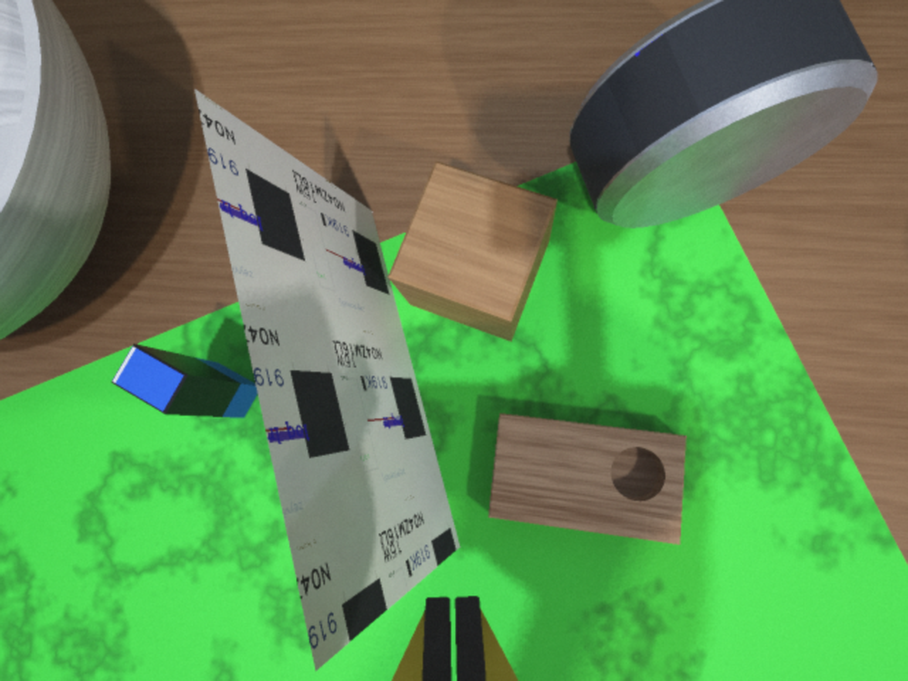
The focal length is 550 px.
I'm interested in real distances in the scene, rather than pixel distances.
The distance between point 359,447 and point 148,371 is 0.07 meters.
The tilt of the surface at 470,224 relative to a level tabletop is 0 deg.
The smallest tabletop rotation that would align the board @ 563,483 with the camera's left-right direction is 7 deg.
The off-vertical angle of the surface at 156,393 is 90 deg.
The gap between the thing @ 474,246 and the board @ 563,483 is 0.03 meters.
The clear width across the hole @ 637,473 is 0.02 meters.
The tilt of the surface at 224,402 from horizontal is 90 deg.
